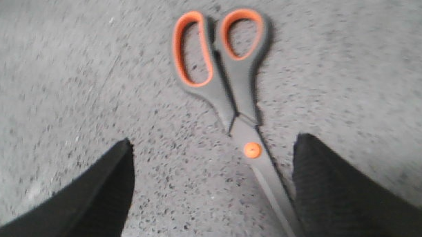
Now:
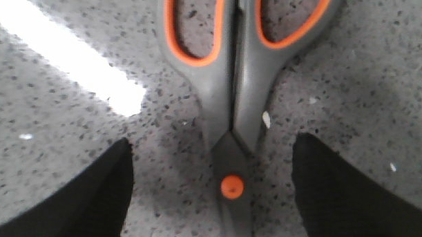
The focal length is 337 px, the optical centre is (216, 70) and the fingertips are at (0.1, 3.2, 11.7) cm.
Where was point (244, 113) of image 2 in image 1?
[241, 101]
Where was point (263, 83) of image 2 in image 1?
[244, 77]
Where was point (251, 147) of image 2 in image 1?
[254, 120]
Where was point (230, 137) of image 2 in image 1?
[238, 119]
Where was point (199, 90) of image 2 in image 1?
[209, 98]
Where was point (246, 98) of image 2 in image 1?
[238, 92]
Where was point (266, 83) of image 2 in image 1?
[247, 79]
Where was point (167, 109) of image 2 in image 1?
[196, 123]
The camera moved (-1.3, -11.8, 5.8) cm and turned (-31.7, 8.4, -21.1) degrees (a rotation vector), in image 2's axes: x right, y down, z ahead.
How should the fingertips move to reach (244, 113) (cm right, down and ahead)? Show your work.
Match in image 1: (241, 101)
Lens distortion: small
Corrected for the turn = (241, 101) rotated by (31.7, -8.4, 21.1) degrees = (215, -95)
Parallax in y = -95 - 113 = -208 px
Pixels from centre = -95 - 70 = -165 px
Depth = (focal length × move down - pixels from centre × move ahead) / parallax = (337 × (-11.8) - (-165) × 5.8) / (-208) = (-3976.6 - (-957)) / (-208) = -3019.6 / (-208) = 14.5 cm
Right of the camera = (x - centre x) × depth / focal length = (244 - 216) × 14.5 / 337 = 1.2 cm
Down from the camera = (y - centre y) × depth / focal length = (113 - 70) × 14.5 / 337 = 1.9 cm
Offset = (right, down, depth) - fingertips = (1.2, 1.9, 14.5) - (0.1, 3.2, 11.7) = (1.1, -1.3, 2.8) cm
Would closing now pinch that exact spot? no
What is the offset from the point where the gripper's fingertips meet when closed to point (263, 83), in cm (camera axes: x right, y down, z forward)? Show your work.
Match in image 1: (244, 77)
Lens distortion: small
Corrected for the turn = (244, 77) rotated by (31.7, -8.4, 21.1) degrees = (228, -122)
Parallax in y = -122 - 83 = -205 px
Pixels from centre = -122 - 70 = -192 px
Depth = (focal length × move down - pixels from centre × move ahead) / parallax = (337 × (-11.8) - (-192) × 5.8) / (-205) = (-3976.6 - (-1113.6)) / (-205) = -2863 / (-205) = 14.0 cm
Right of the camera = (x - centre x) × depth / focal length = (263 - 216) × 14.0 / 337 = 2.0 cm
Down from the camera = (y - centre y) × depth / focal length = (83 - 70) × 14.0 / 337 = 0.5 cm
Offset = (right, down, depth) - fingertips = (2.0, 0.5, 14.0) - (0.1, 3.2, 11.7) = (1.9, -2.7, 2.3) cm
Would closing now pinch that exact spot? no
